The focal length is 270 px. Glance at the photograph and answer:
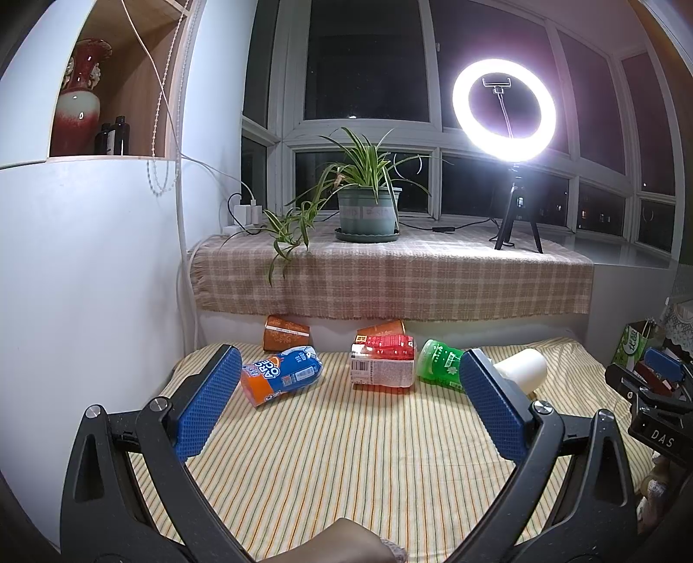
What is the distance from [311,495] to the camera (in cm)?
21.4

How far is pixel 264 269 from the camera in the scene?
485mm

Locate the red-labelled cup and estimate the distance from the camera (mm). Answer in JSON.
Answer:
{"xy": [383, 364], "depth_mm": 367}

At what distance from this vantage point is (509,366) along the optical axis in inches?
12.61

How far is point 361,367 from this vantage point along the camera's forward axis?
14.71 inches

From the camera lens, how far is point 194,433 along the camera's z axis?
0.063m

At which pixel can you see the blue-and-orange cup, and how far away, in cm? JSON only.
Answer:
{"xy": [281, 376], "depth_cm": 35.4}

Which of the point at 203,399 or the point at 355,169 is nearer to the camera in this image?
the point at 203,399

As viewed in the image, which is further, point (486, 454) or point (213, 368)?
point (486, 454)

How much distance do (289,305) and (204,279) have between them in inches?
7.61

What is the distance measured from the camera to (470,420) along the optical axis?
311 millimetres

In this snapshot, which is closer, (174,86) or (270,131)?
(174,86)

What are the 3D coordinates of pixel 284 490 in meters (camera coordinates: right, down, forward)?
(-0.070, 0.238, 0.216)

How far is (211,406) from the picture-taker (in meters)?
0.077

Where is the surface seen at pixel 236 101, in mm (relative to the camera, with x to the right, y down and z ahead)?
(-327, -510, 612)

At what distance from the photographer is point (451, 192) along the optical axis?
114.4 centimetres

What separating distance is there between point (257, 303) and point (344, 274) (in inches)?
7.24

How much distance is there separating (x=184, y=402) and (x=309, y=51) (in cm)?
145.1

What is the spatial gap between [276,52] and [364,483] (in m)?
1.495
